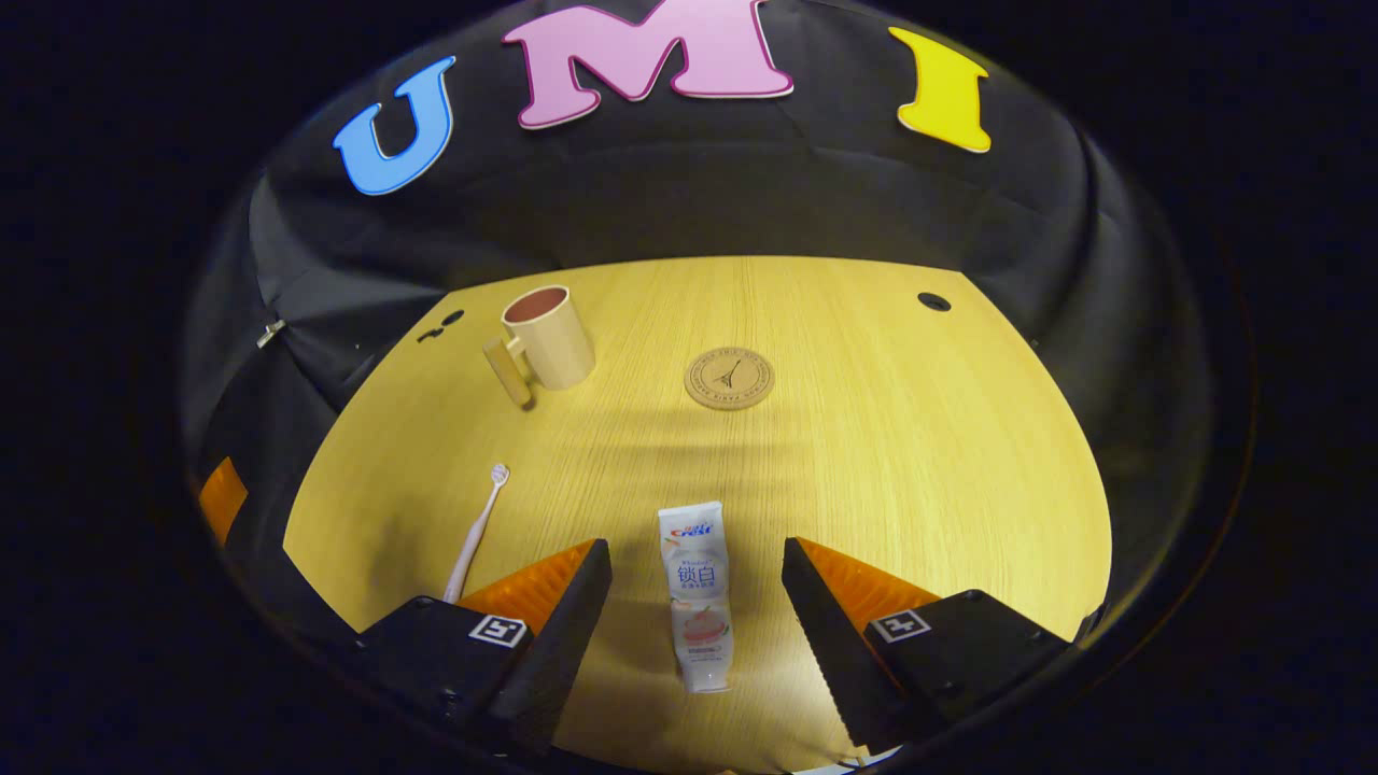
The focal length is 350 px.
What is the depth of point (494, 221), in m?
0.470
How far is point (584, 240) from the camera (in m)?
0.533
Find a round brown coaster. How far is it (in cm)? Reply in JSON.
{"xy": [729, 377], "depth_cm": 36.3}
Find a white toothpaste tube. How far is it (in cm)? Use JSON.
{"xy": [697, 597], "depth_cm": 20.0}
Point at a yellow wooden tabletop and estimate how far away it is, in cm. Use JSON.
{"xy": [915, 452], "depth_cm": 26.3}
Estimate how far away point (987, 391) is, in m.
0.293
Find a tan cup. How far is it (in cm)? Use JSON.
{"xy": [547, 337], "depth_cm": 33.3}
